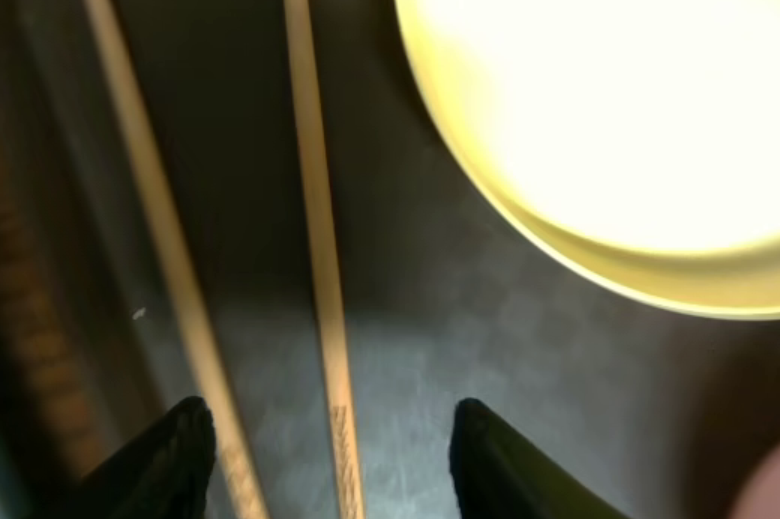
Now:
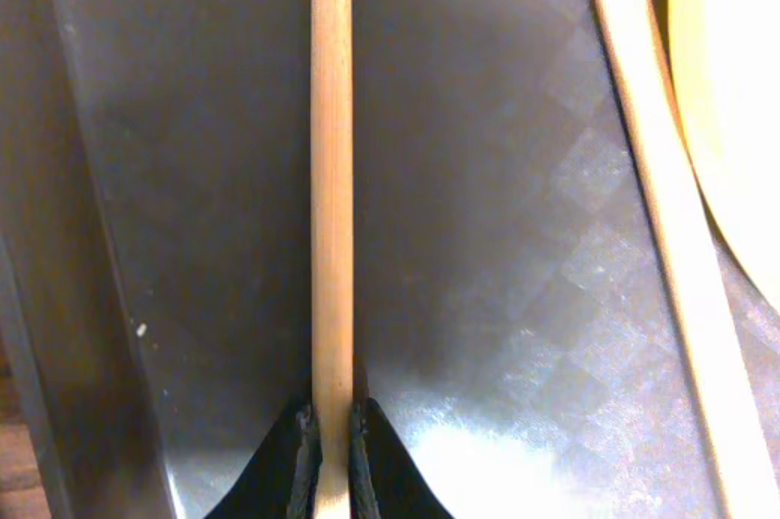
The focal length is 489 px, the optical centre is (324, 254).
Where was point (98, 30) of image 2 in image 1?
[84, 130]
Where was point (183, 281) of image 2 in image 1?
[159, 278]
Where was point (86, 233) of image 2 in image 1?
[92, 256]
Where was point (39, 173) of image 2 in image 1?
[59, 222]
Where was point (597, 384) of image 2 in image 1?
[448, 305]
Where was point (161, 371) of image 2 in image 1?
[153, 340]
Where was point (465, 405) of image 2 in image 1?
[360, 333]
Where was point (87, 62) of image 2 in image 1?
[80, 150]
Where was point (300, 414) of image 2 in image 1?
on the gripper
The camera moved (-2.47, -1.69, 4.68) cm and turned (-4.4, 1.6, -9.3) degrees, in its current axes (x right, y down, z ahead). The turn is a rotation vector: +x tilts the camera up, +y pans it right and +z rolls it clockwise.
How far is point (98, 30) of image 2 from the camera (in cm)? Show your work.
Match in image 1: (84, 130)
Lens distortion: small
Corrected for the turn = (84, 130) rotated by (4.4, -1.6, 9.3) degrees = (88, 47)
Parallax in y = 47 - 30 = 17 px
Pixels from centre = 47 - 254 = -207 px
Depth = (focal length × move down - pixels from centre × move ahead) / parallax = (489 × (-1.69) - (-207) × 4.68) / 17 = (-826.41 - (-968.76)) / 17 = 142.35 / 17 = 8.4 cm
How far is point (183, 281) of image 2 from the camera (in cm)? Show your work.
Match in image 1: (159, 278)
Lens distortion: small
Corrected for the turn = (159, 278) rotated by (4.4, -1.6, 9.3) degrees = (145, 212)
Parallax in y = 212 - 281 = -69 px
Pixels from centre = 212 - 254 = -42 px
Depth = (focal length × move down - pixels from centre × move ahead) / parallax = (489 × (-1.69) - (-42) × 4.68) / (-69) = (-826.41 - (-196.56)) / (-69) = -629.85 / (-69) = 9.1 cm
